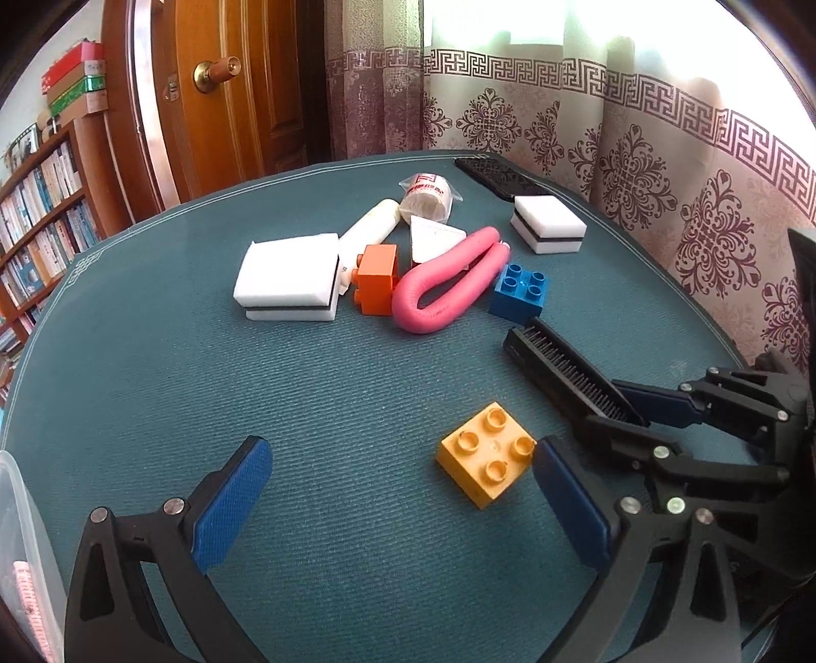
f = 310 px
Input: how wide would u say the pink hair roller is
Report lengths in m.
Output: 0.035
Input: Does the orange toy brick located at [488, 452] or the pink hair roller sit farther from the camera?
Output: pink hair roller
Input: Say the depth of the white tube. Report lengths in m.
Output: 0.226
